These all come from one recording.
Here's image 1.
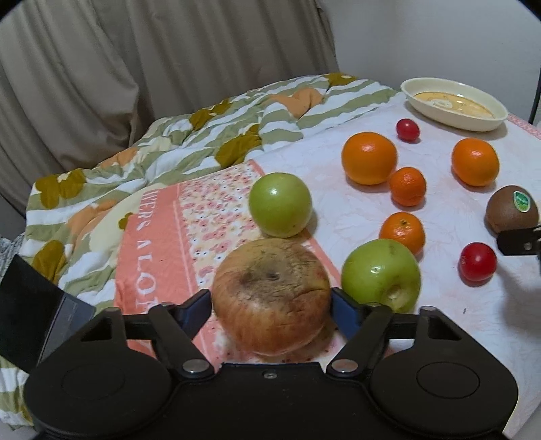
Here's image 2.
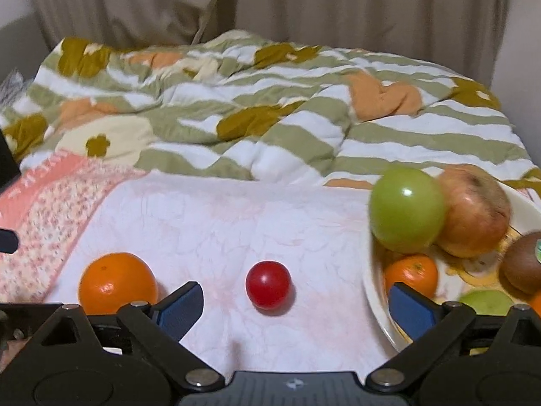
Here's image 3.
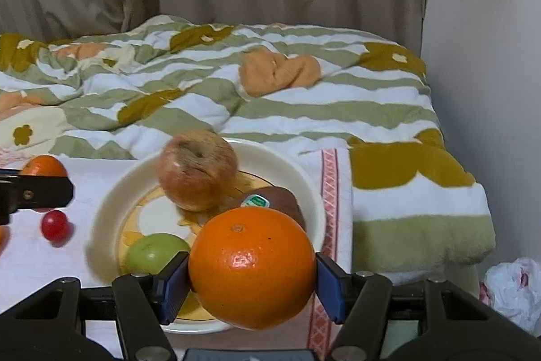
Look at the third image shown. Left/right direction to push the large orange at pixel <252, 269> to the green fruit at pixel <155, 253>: left.
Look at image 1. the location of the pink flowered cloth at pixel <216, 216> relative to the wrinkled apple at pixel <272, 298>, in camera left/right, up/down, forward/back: 6 cm left, 5 cm up and 15 cm forward
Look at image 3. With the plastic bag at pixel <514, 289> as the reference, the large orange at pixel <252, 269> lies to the left in the picture.
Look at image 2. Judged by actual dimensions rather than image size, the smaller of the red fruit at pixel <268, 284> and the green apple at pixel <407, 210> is the red fruit.
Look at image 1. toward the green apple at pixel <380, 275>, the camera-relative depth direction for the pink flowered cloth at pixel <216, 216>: closer
